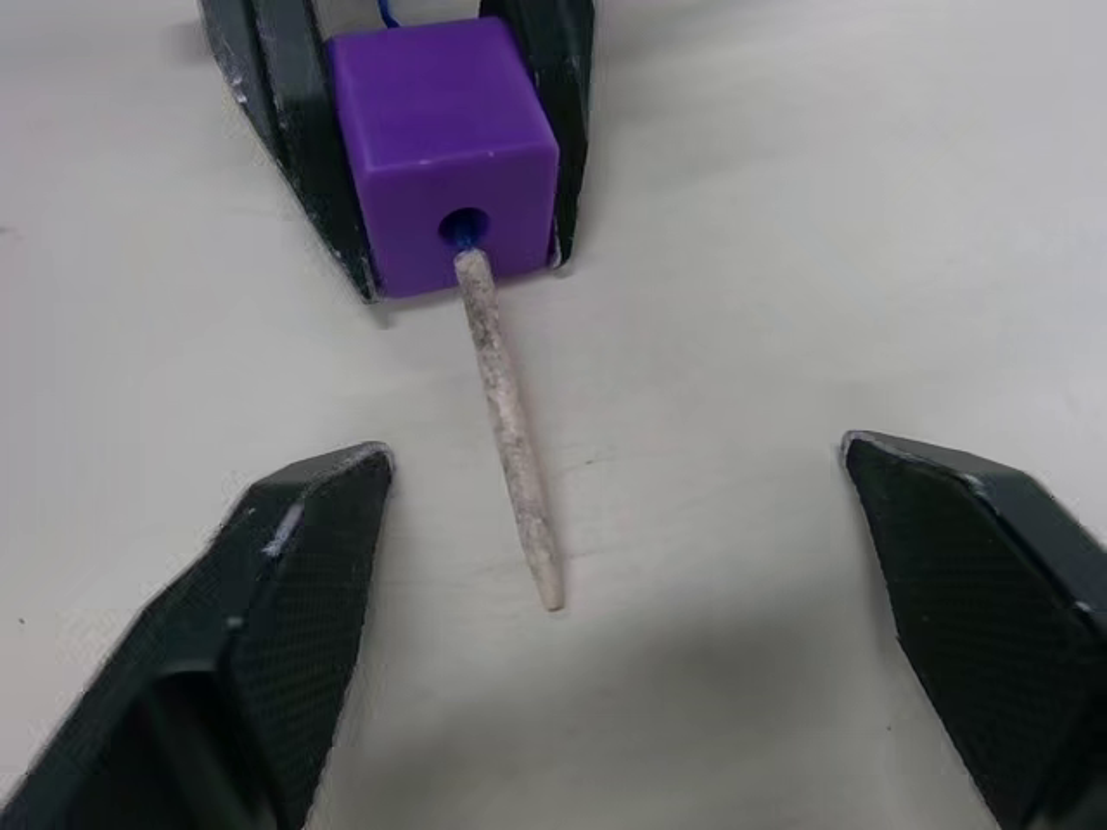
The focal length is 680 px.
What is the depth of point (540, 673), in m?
0.09
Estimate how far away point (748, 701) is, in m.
0.09
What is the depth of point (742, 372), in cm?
11.4
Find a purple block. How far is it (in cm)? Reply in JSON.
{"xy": [447, 134], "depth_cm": 9.8}
